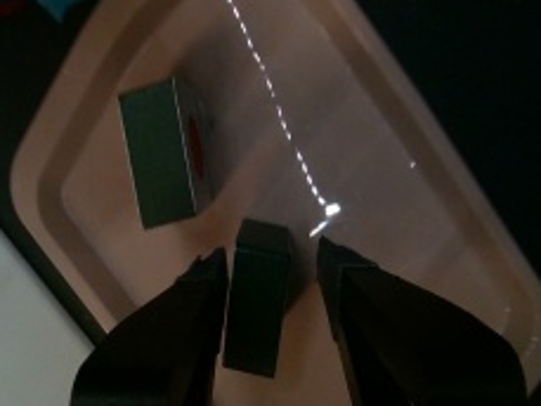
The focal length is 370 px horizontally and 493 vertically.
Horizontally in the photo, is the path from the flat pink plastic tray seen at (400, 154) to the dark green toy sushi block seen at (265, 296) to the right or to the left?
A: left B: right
A
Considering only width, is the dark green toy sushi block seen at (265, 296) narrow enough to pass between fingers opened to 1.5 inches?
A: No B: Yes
B
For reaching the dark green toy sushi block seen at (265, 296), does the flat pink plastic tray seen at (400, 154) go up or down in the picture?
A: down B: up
A
